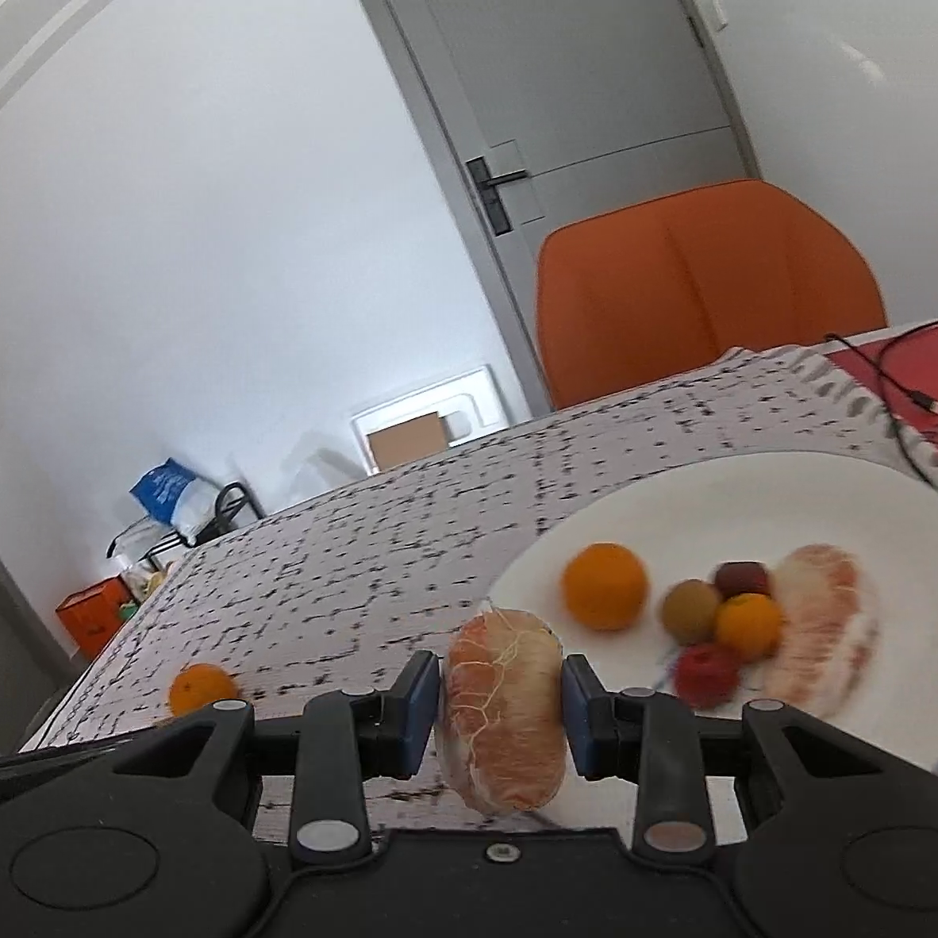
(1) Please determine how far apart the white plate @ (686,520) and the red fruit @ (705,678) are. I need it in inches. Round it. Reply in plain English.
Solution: Measured point to point, the white plate @ (686,520) and the red fruit @ (705,678) are 4 inches apart.
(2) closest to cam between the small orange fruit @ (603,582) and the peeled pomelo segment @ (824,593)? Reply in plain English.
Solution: In the depth comparison of the small orange fruit @ (603,582) and the peeled pomelo segment @ (824,593), the closer one is the peeled pomelo segment.
